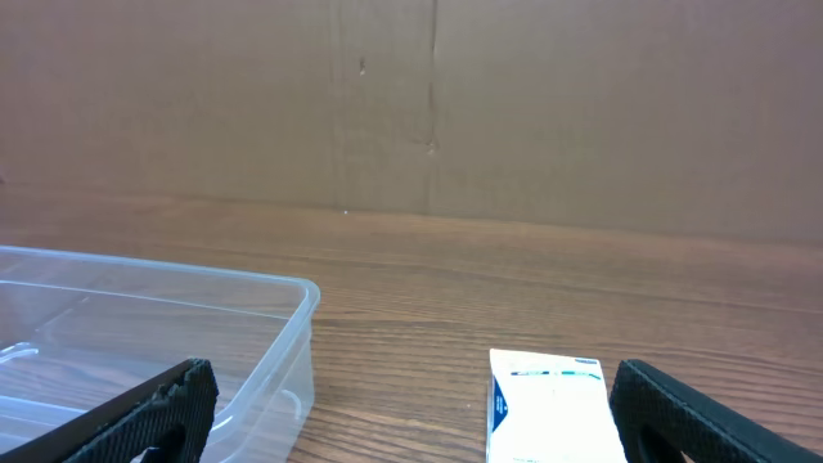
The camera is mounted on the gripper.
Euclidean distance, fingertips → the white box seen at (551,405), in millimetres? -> 216
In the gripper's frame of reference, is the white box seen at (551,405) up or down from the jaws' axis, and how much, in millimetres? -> down: 146
